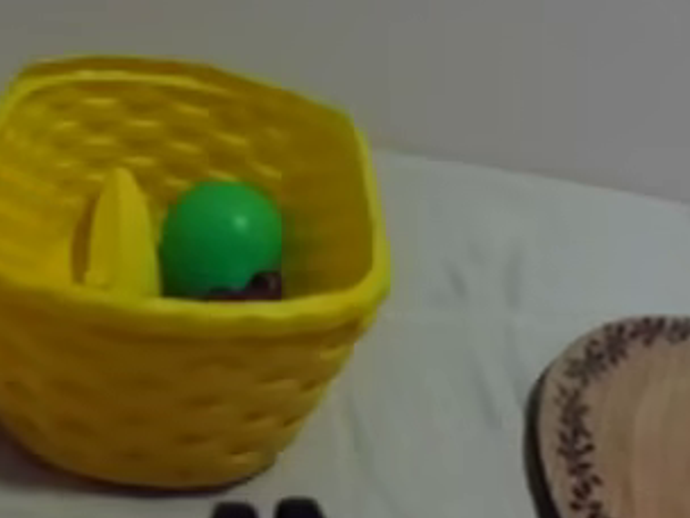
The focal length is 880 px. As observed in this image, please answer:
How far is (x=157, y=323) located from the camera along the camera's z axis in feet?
0.985

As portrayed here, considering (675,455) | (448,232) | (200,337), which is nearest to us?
(200,337)

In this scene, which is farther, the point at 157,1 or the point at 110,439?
the point at 157,1

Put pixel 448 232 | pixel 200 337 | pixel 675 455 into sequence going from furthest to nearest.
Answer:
1. pixel 448 232
2. pixel 675 455
3. pixel 200 337

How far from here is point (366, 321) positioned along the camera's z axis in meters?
0.349

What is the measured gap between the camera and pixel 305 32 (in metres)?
0.663

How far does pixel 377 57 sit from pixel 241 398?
40.7 centimetres

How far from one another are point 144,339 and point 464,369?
23.8 cm

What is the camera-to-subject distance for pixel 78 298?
0.955 feet

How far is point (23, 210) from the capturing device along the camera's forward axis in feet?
1.426

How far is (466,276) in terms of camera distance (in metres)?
0.577

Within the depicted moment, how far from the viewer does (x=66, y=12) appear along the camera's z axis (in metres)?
0.635

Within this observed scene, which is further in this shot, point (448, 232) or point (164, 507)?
point (448, 232)

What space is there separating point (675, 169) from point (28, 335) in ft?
2.015

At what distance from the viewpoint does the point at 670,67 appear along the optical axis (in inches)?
27.52

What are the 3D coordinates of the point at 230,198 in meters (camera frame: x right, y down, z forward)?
(-0.058, -0.030, 0.441)

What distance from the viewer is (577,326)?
0.556m

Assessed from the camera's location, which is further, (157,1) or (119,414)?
(157,1)

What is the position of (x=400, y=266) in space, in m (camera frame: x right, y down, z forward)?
(0.036, 0.005, 0.574)

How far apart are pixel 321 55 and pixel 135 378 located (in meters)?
0.416

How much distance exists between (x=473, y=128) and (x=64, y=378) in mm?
478

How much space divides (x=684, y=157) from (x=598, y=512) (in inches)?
17.43

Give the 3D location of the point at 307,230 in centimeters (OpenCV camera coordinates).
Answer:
(-2.0, -1.5, 46.8)
